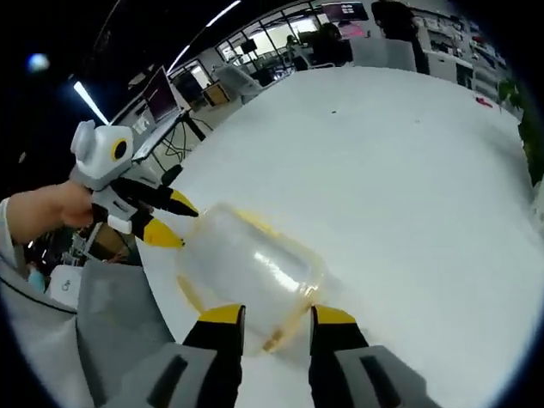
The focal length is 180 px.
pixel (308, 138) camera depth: 0.370 meters
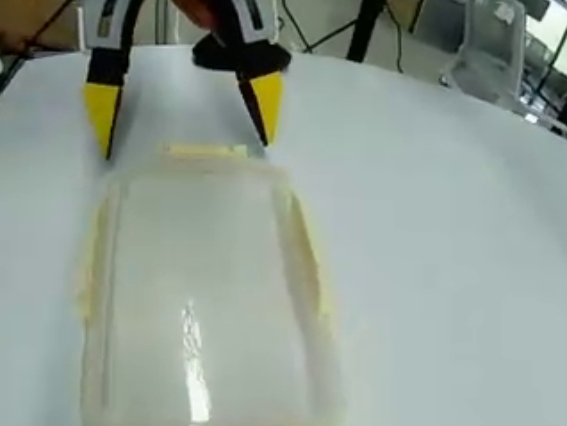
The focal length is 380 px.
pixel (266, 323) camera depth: 0.176 meters
